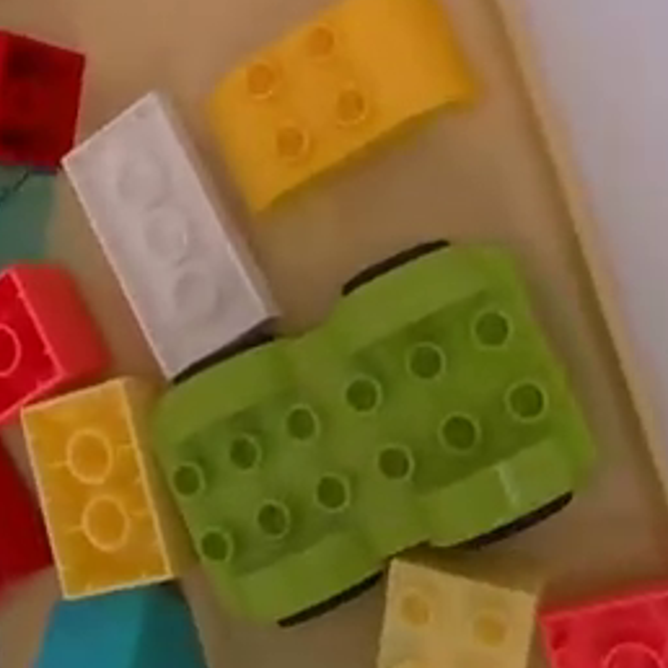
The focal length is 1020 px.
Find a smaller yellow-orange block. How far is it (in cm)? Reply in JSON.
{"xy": [102, 490], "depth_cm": 24.2}
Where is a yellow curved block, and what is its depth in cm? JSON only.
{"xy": [335, 91], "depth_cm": 22.4}
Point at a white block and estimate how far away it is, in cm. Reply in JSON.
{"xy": [169, 231], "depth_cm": 24.7}
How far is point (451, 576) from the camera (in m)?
0.214
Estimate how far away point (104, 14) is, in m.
0.270
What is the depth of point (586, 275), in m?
0.223
